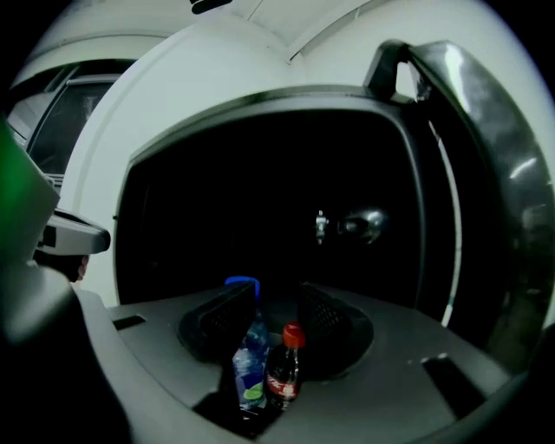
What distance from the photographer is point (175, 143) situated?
3.96 inches

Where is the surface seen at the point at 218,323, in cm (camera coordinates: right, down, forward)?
(-2.9, 5.1, 5.1)

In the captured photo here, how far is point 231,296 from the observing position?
70 mm

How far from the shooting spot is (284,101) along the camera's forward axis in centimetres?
7.5

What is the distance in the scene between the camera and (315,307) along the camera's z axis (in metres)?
0.069

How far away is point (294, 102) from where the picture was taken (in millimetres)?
73

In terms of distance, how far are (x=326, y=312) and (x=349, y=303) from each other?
1.5 cm

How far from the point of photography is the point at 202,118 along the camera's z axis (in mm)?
92

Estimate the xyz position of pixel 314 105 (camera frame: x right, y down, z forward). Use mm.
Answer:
(25, -77, 70)

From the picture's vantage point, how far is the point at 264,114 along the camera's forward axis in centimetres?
7.8

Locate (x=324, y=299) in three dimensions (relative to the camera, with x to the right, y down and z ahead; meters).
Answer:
(0.026, 0.043, 0.062)

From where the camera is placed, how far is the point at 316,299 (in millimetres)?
69

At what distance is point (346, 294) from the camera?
63mm
